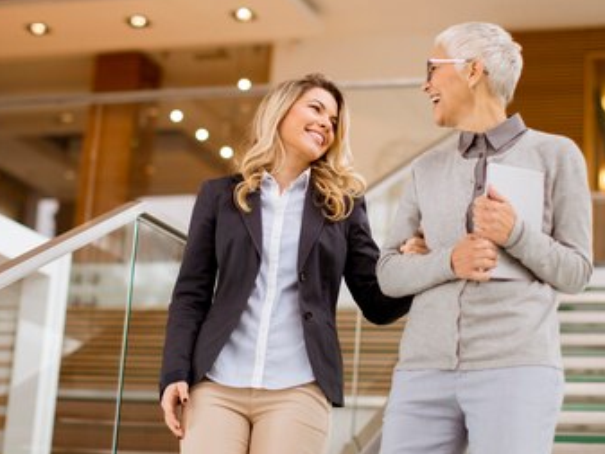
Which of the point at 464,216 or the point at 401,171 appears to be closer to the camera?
the point at 464,216

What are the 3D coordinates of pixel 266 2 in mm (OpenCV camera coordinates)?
(-280, -1747, 10915)

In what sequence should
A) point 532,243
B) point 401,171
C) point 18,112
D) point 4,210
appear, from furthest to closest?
point 4,210
point 18,112
point 401,171
point 532,243

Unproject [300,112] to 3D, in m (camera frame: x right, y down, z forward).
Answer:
(0.00, -0.28, 3.48)

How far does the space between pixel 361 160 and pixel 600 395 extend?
8.24ft

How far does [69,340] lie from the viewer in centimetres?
524

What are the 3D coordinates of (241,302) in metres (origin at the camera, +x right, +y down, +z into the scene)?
(-0.14, 0.17, 3.28)

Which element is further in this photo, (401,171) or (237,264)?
(401,171)

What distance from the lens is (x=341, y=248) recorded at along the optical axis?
345cm

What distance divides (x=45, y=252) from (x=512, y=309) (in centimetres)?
145

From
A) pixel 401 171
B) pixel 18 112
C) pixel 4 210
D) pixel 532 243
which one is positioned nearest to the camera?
pixel 532 243

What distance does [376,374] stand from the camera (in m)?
6.11

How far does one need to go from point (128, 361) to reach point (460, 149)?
1549 mm

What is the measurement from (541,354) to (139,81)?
9.71m

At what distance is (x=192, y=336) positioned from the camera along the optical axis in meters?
3.31

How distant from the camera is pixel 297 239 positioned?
11.2 feet

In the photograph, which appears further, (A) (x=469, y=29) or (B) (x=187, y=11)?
(B) (x=187, y=11)

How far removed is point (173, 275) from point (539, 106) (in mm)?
7401

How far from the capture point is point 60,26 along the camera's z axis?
1154 centimetres

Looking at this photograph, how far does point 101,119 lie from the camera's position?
31.0ft

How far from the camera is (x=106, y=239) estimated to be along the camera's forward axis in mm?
4694

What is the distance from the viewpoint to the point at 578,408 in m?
6.22

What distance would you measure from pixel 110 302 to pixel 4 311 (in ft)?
1.58
